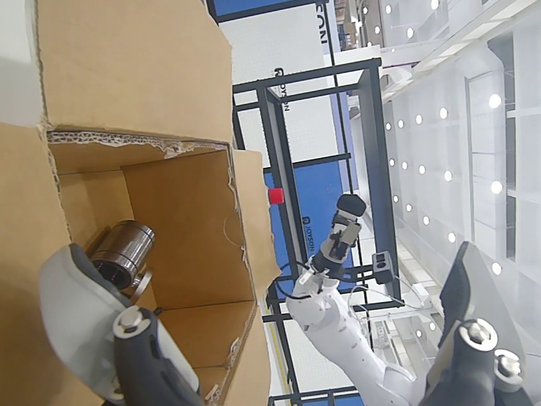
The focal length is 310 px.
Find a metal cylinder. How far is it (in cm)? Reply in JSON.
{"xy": [120, 254], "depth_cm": 32.8}
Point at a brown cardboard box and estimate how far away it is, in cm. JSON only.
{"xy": [132, 135], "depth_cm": 18.1}
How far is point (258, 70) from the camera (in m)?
2.88
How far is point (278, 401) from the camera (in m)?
1.75
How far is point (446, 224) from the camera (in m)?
6.35
